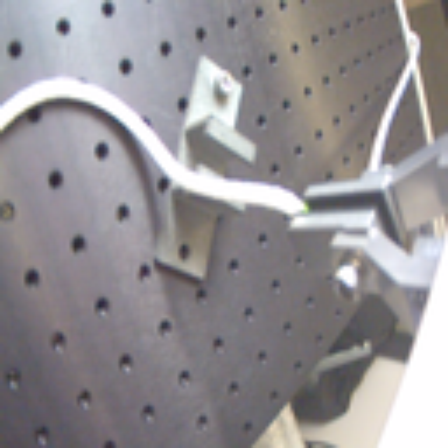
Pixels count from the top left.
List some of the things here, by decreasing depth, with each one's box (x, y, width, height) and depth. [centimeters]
metal bracket: [308, 340, 66, 45], 122.8 cm
metal bracket: [158, 56, 98, 224], 17.6 cm

